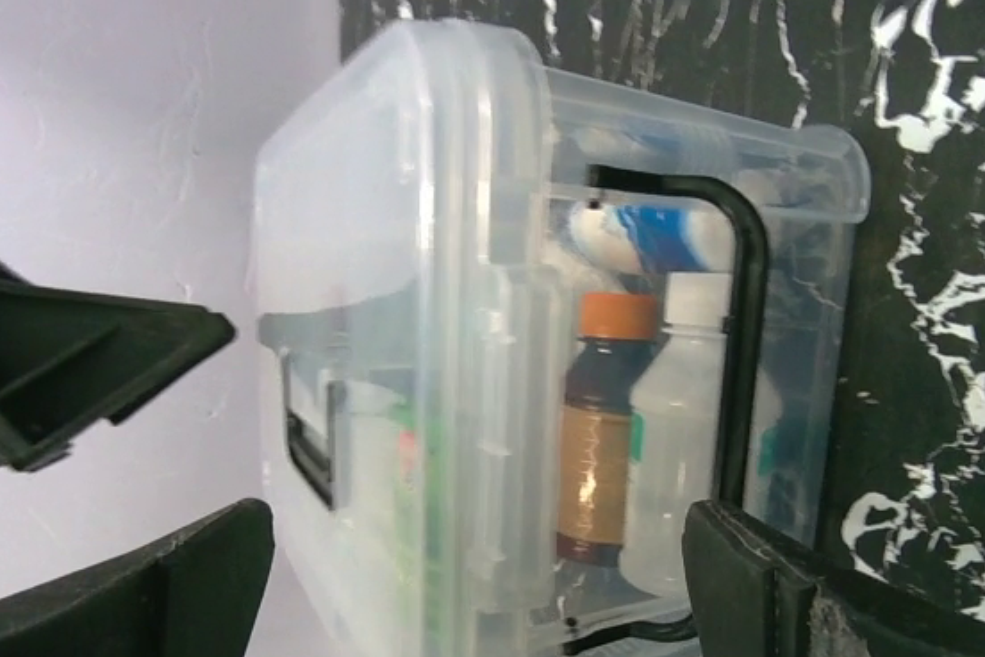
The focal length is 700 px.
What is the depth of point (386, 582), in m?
0.175
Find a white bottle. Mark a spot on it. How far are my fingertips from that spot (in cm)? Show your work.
Where the fingertips would meet: pixel (476, 512), depth ≈ 14.9 cm
White bottle: pixel (675, 400), depth ≈ 17.1 cm
Ahead = object depth - fingertip depth = 17.1 - 14.9 = 2.2 cm
Right of the fingertips ≈ 4.7 cm
Down from the fingertips ≈ -2.5 cm
Distance = √(ahead² + right² + down²) = √(2.2² + 4.7² + (-2.5)²) = 5.8 cm
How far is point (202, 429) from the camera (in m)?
0.680
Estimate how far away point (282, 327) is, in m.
0.257
